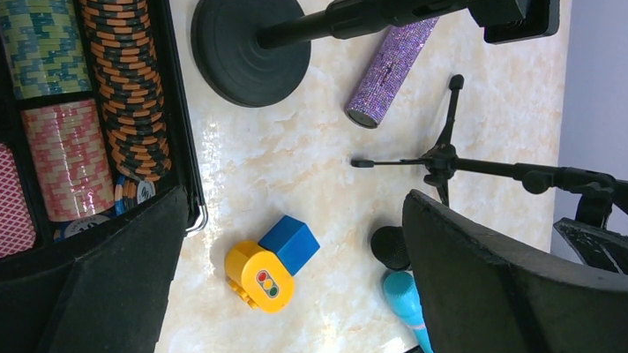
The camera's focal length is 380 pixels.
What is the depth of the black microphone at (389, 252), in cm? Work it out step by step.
True size ≈ 4.8 cm
Edges: (383, 226), (394, 270)
Apparent size = sqrt((394 - 383)^2 + (270 - 226)^2) = 45 px
Depth = focal length * true size / apparent size = 380 * 4.8 / 45 = 40.5 cm
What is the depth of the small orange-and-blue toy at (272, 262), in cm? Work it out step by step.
True size ≈ 8.1 cm
Edges: (240, 295), (307, 228)
Apparent size = sqrt((307 - 240)^2 + (295 - 228)^2) = 95 px
Depth = focal length * true size / apparent size = 380 * 8.1 / 95 = 32.4 cm
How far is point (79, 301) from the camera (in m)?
0.077
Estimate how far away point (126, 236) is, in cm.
9.8
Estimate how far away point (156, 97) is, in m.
0.250
